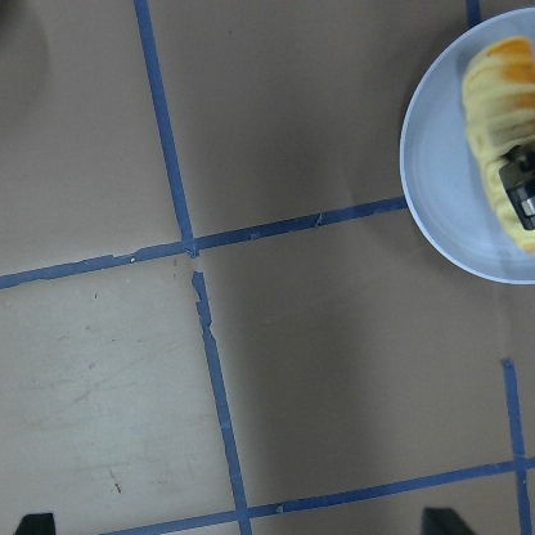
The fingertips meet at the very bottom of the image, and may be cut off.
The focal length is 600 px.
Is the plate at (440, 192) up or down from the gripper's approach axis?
Up
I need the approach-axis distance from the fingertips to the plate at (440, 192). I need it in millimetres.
323 millimetres
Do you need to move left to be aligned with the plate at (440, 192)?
No
